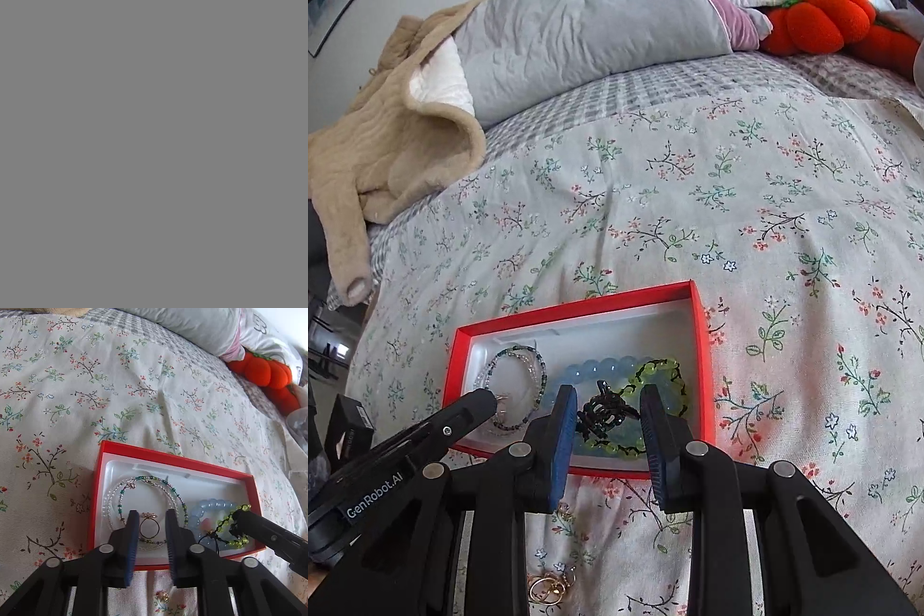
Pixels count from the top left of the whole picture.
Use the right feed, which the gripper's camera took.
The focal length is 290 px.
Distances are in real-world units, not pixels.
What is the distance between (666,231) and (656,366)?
0.142 metres

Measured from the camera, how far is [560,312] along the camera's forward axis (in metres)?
0.175

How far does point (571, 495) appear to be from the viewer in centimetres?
16.9

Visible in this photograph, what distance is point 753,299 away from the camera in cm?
18.4

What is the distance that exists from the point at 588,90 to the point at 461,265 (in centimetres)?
42.0

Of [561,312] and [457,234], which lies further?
[457,234]

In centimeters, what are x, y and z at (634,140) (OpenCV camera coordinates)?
(2.2, -20.0, 30.9)

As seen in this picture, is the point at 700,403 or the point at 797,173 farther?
the point at 797,173

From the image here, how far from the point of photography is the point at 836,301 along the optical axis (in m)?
0.155

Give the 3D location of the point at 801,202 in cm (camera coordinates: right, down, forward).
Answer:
(16.6, -9.6, 21.1)

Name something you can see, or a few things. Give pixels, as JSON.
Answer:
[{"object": "green bracelet", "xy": [655, 366]}, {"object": "beige jacket", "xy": [381, 142]}]

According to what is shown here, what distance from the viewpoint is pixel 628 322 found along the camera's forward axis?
0.164m

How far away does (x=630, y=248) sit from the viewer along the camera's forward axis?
246mm

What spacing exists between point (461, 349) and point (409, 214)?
0.518 m

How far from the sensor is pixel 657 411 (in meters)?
0.098

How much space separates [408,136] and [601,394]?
3.090 feet

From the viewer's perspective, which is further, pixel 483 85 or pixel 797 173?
pixel 483 85

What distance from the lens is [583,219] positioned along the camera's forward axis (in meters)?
0.321
